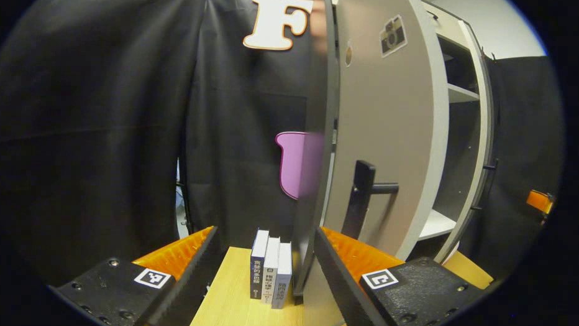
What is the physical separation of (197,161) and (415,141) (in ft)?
2.181

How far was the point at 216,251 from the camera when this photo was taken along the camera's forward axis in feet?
0.411

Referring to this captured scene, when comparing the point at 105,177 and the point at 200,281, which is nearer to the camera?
the point at 200,281

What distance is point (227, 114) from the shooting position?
0.648 meters

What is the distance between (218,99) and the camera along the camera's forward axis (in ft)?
2.059

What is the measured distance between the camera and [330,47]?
0.989 ft

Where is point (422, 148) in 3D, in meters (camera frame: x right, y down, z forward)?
(0.088, -0.008, 0.110)

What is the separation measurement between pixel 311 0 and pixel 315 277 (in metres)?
1.017

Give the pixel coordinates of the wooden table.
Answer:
(238, 321)

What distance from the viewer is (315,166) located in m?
0.406

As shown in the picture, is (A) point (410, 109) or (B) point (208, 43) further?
(B) point (208, 43)

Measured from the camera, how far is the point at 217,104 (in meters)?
0.631

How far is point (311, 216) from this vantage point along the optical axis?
39.3 cm

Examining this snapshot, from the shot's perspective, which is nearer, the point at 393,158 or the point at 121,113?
the point at 393,158

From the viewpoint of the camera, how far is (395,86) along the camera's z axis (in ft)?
0.459

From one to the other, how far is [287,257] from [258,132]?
0.474m

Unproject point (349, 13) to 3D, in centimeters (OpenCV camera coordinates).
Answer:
(10.5, -26.0, 21.7)

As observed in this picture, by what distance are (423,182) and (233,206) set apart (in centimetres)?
72.3
